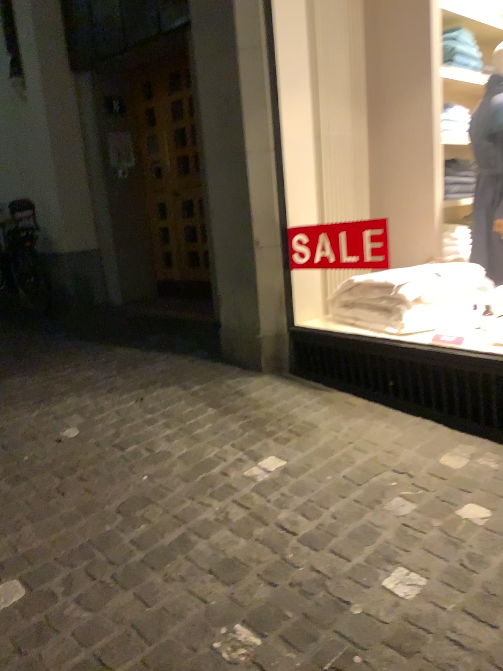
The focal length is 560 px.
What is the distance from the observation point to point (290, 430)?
2.69 meters

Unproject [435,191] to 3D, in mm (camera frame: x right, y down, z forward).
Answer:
(1202, -891, 3646)

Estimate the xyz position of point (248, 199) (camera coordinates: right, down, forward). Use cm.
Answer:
(-1, -75, 324)

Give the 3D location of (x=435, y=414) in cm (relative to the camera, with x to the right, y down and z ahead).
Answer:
(98, 46, 298)

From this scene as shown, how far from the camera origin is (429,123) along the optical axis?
11.8ft

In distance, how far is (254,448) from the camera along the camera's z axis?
2.54 m

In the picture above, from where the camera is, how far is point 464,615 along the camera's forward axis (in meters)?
1.55

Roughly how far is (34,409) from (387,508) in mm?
2053

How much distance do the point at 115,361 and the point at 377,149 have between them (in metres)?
2.30

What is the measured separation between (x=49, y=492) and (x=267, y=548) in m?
0.97

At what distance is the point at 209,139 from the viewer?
329 centimetres

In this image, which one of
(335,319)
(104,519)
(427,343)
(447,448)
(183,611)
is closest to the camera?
(183,611)

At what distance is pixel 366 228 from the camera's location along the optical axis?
9.65 ft

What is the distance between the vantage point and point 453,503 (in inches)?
80.4

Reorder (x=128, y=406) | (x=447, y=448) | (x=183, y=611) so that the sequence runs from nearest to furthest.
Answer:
(x=183, y=611)
(x=447, y=448)
(x=128, y=406)

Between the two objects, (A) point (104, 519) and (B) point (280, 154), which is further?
(B) point (280, 154)

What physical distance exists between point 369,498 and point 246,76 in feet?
7.55

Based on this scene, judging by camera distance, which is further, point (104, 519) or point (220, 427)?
point (220, 427)

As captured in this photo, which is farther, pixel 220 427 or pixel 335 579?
pixel 220 427

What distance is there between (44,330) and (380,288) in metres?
3.11

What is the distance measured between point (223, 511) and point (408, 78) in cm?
297

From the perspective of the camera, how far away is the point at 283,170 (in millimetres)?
3252

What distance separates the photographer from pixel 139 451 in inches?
102
